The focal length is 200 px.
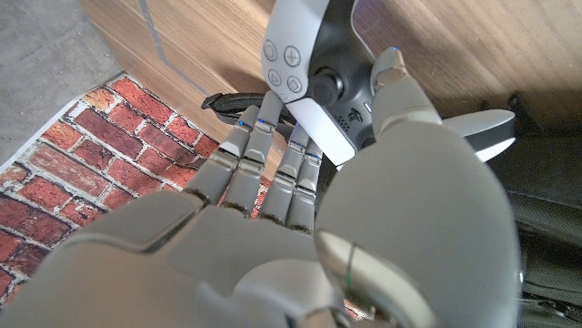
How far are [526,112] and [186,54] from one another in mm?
470

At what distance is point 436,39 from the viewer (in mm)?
164

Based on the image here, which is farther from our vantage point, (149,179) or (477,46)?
(149,179)

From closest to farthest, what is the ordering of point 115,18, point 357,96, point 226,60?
point 357,96, point 226,60, point 115,18

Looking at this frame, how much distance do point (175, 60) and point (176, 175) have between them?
33.5 centimetres

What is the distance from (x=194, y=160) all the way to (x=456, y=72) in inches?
27.87

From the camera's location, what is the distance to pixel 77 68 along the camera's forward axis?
537mm

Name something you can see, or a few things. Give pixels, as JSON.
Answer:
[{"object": "white game controller", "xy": [313, 74]}]

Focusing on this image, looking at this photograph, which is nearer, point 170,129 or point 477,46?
point 477,46

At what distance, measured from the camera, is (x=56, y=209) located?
1.836ft

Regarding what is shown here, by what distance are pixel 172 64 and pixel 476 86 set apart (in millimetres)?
523

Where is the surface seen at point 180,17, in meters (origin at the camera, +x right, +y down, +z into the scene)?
(-0.175, -0.218, 0.311)

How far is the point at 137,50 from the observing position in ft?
1.58

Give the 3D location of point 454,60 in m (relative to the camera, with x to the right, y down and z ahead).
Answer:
(0.134, -0.085, 0.169)

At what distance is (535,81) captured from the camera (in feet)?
0.50

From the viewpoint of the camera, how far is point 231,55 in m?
0.31

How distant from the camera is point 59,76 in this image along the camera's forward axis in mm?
510

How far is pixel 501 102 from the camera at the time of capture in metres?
0.17
